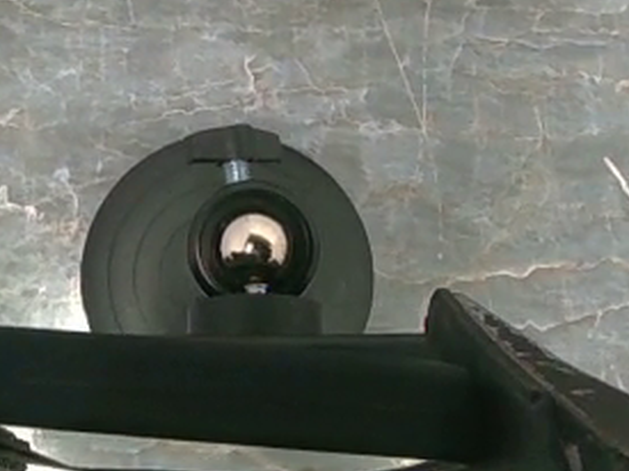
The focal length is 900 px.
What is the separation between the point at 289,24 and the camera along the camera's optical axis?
36.5 centimetres

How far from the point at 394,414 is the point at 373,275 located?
9.72 inches

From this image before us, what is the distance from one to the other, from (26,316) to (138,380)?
24.8 cm

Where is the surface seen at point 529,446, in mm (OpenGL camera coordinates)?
(24, -24, -104)

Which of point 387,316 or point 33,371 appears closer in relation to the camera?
point 33,371

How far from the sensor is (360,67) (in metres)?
0.37

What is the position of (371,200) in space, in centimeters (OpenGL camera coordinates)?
(2.2, 1.4, -36.2)

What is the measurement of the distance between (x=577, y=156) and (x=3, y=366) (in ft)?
1.00

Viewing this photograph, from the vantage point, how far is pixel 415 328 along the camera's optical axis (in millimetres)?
359

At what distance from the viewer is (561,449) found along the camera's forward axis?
95 mm

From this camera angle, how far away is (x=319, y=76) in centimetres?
36.4

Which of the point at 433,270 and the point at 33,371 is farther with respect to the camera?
the point at 433,270

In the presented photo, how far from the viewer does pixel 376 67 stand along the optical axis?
368 millimetres

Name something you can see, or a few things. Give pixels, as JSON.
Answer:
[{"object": "black round phone stand", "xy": [133, 268]}, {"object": "metal ball joint", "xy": [250, 245]}]

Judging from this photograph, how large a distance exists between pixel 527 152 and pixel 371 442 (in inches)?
10.94

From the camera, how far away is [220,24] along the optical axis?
0.36m

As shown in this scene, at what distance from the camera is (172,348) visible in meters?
0.11
